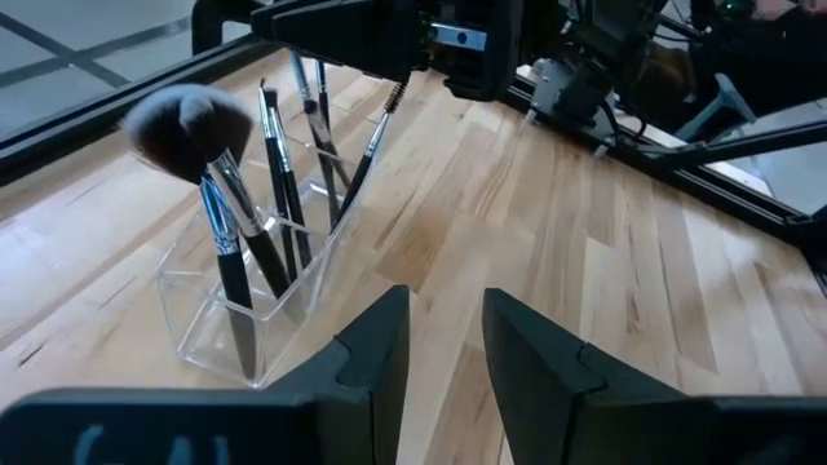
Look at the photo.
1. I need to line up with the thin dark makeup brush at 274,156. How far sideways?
left by 9.8 cm
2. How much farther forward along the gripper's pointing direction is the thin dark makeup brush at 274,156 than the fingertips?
16.2 cm
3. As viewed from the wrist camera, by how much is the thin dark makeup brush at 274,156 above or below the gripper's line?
up by 1.4 cm
